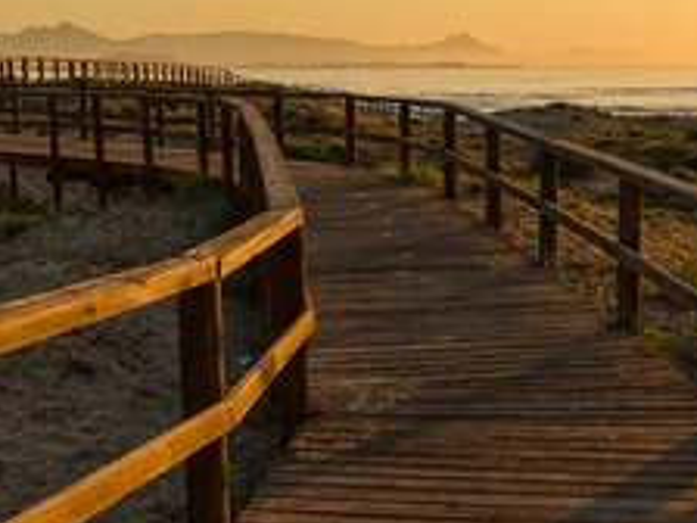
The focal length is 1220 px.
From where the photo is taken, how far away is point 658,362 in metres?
7.06

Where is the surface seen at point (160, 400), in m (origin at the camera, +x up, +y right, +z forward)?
(-0.98, -1.31, 8.95)

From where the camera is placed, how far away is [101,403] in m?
8.82

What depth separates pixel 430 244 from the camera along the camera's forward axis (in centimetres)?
1161

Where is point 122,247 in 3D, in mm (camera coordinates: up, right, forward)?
(144, -2295, 13146)

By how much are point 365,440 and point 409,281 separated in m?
4.06

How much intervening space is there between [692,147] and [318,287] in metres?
20.0

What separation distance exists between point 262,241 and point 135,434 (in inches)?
142

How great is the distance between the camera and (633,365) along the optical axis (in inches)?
275

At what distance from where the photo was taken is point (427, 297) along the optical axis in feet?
30.0

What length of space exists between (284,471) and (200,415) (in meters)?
1.26

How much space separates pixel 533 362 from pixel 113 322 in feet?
14.2

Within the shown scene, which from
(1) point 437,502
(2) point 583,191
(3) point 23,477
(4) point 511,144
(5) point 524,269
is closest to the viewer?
(1) point 437,502

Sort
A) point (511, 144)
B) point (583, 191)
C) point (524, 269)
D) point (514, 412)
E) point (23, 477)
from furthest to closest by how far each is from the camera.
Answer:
point (511, 144) > point (583, 191) > point (524, 269) > point (23, 477) > point (514, 412)

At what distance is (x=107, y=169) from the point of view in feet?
59.9

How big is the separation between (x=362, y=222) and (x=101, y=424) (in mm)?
5302

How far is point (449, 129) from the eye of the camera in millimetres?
13858

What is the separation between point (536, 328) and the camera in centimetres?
802

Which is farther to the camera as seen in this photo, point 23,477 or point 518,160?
point 518,160

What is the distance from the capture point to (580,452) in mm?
5511

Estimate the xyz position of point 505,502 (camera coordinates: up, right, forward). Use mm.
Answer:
(-984, 643, 4924)

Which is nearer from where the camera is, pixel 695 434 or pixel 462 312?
pixel 695 434

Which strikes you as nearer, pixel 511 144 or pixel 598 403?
pixel 598 403
